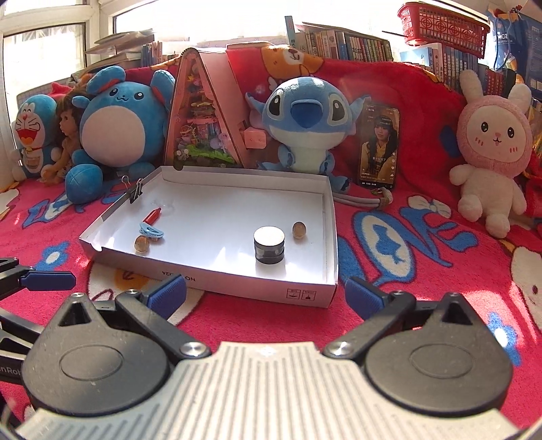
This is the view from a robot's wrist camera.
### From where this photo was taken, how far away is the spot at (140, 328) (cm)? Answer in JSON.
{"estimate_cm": 6.5}

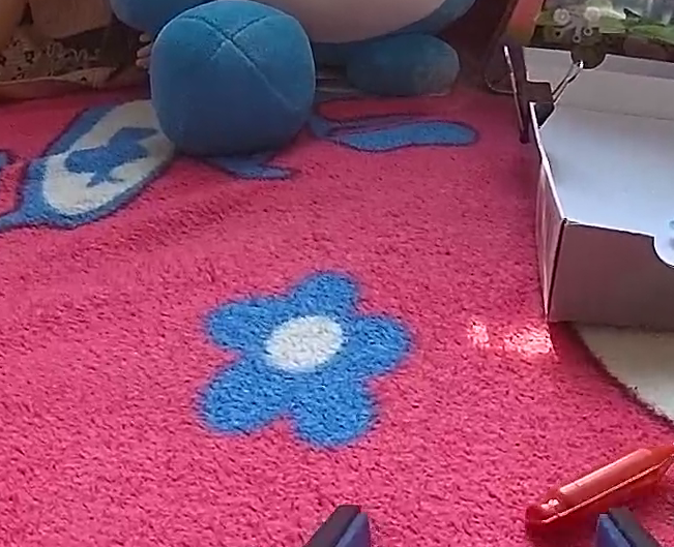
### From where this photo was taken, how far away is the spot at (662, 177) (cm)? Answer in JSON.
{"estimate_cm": 32.8}

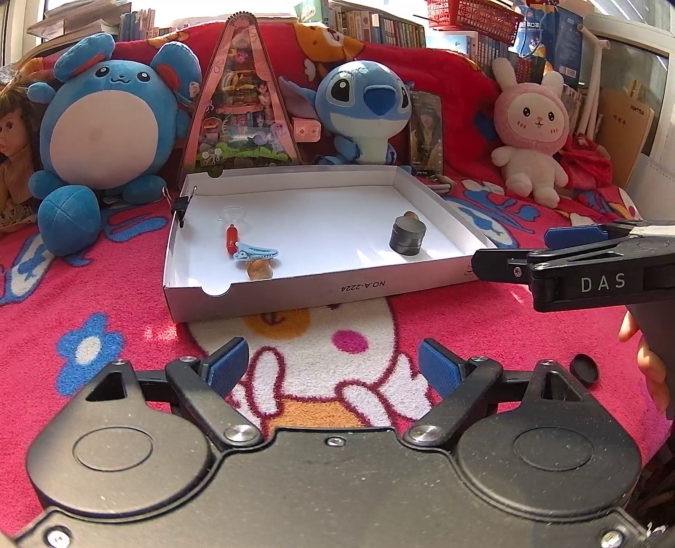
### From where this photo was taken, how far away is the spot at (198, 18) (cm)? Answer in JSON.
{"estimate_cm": 47.4}

